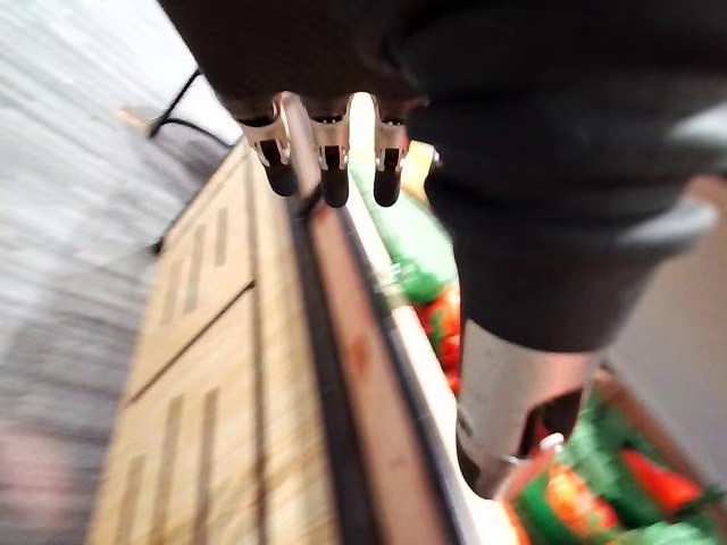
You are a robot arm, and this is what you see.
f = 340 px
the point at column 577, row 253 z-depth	6.2 cm
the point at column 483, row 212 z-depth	6.4 cm
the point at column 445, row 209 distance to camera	6.9 cm
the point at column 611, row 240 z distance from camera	6.0 cm
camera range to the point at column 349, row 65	7.9 cm
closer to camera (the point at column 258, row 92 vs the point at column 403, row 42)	The point at column 403, row 42
